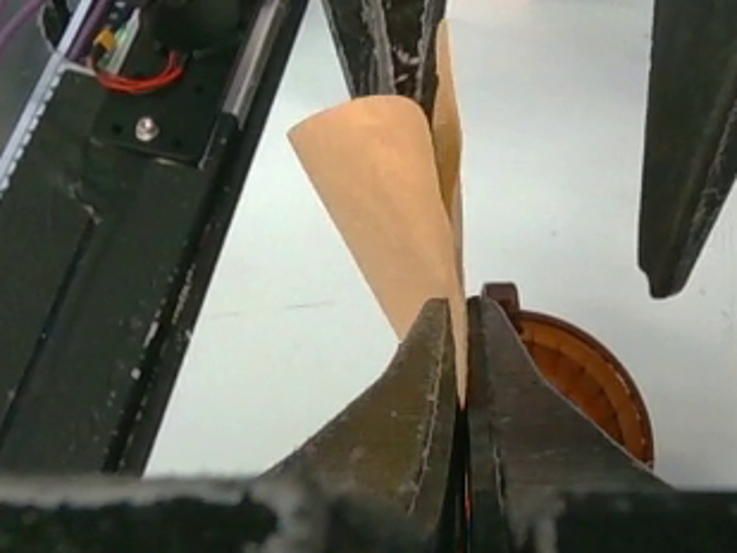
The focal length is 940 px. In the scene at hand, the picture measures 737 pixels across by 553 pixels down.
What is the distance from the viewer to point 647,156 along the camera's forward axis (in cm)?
17.8

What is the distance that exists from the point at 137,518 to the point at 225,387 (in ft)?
1.676

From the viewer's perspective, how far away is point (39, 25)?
2.079 feet

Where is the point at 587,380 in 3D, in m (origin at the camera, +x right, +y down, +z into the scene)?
(0.088, 0.041, 0.370)

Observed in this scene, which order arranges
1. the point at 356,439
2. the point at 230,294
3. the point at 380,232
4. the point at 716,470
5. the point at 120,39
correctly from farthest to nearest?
the point at 120,39
the point at 230,294
the point at 716,470
the point at 380,232
the point at 356,439

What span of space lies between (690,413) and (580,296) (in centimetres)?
9.2

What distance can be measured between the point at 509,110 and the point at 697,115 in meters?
0.451

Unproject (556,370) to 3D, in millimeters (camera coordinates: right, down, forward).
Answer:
(78, 38, 380)

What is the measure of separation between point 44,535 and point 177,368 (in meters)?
0.522

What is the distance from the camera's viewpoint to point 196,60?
609 millimetres

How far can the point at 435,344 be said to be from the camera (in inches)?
4.76

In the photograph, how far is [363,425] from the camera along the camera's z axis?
0.313ft

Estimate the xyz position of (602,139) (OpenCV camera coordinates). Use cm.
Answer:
(15.2, -8.9, 59.0)

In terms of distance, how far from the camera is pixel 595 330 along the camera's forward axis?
541 millimetres

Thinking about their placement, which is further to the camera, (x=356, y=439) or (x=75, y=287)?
(x=75, y=287)

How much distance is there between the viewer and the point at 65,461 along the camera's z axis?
52.3cm

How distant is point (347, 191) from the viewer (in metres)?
0.159

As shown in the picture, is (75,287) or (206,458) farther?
(75,287)

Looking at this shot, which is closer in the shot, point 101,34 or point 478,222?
point 478,222

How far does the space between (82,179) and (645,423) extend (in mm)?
382

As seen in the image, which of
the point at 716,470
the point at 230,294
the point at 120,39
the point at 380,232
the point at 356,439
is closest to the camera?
the point at 356,439

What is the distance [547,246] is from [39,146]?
0.319 m

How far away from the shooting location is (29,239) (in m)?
0.572
